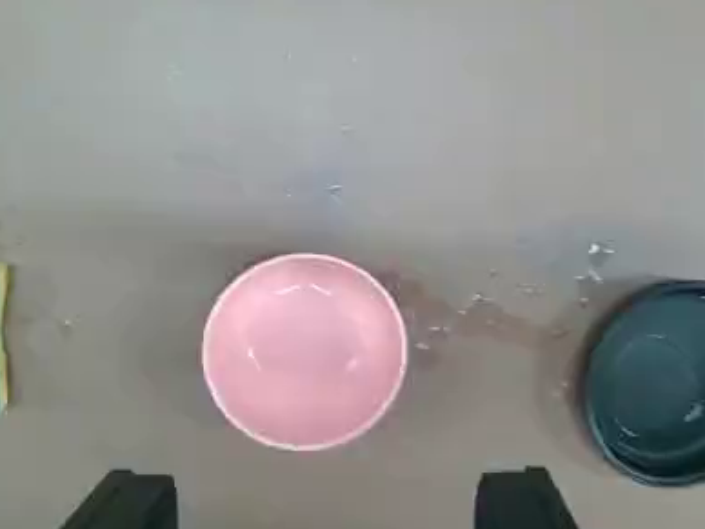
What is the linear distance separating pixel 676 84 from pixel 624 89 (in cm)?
4.1

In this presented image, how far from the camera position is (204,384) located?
1.707 ft

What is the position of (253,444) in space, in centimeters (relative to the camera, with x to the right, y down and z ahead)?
(-7.4, 13.5, 53.1)

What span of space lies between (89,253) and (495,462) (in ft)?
1.124

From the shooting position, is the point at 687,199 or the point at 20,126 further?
the point at 687,199

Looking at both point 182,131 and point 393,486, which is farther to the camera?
point 393,486

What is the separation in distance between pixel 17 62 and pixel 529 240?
378 millimetres

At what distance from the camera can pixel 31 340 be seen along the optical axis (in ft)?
1.656

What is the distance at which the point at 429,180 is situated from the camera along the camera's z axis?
20.02 inches

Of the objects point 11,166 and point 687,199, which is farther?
point 687,199

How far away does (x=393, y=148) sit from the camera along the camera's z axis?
50.3cm

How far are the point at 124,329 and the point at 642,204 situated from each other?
39.4cm

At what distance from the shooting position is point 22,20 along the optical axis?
468mm

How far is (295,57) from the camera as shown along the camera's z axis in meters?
0.486

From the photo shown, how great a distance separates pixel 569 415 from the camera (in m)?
0.549

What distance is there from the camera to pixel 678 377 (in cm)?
54.8

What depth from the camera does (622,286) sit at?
1.753ft

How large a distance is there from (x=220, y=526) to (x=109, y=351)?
15.9 cm

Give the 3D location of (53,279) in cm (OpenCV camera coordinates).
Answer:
(-20.9, 1.0, 49.9)

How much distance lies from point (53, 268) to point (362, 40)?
0.268 meters

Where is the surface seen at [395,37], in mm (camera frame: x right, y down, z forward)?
(30, -159, 489)
